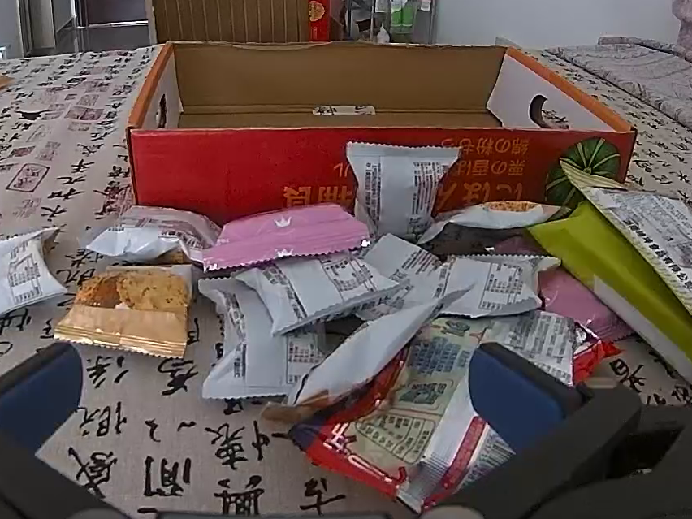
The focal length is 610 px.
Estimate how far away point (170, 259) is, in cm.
31.2
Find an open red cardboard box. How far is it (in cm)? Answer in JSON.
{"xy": [248, 165], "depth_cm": 34.2}
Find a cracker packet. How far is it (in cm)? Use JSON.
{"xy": [127, 314], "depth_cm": 26.2}
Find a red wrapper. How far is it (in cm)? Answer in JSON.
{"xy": [395, 428], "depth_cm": 19.5}
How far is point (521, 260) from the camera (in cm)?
27.8
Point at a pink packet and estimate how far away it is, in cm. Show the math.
Position in the image: (285, 235)
Edges: (189, 250), (363, 223)
Size in the image = √((363 - 189)² + (250 - 223)²) = 176 px
True size ≈ 8.9 cm
Distance = focal length × true size / size in the image = 610 × 8.9 / 176 = 30.8 cm
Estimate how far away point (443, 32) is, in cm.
213.1
